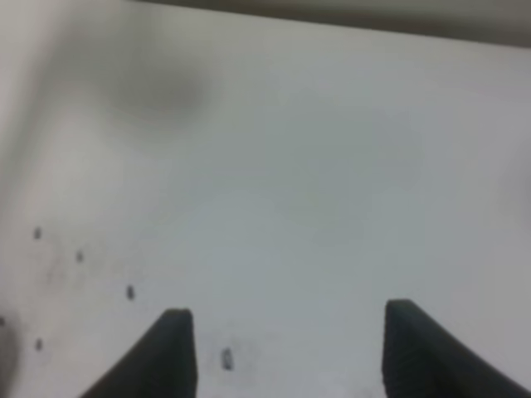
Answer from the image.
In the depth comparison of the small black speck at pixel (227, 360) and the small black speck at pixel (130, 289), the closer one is the small black speck at pixel (227, 360).
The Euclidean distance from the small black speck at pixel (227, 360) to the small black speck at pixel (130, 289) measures 10.2 centimeters.
